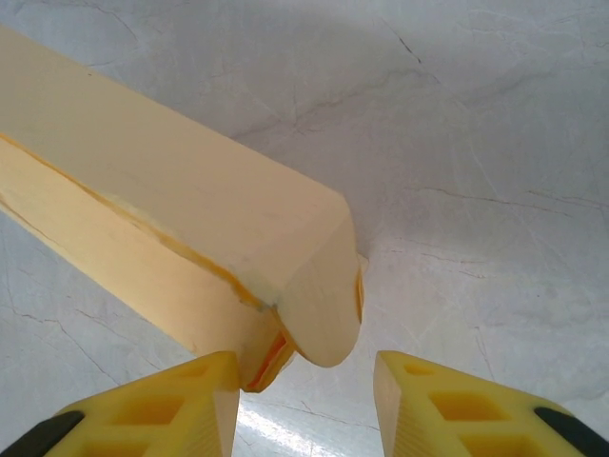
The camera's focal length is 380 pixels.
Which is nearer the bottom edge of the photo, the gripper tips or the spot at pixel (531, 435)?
The spot at pixel (531, 435).
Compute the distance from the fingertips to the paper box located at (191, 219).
Roughly 47 mm.
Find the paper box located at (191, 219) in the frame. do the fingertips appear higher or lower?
Lower.
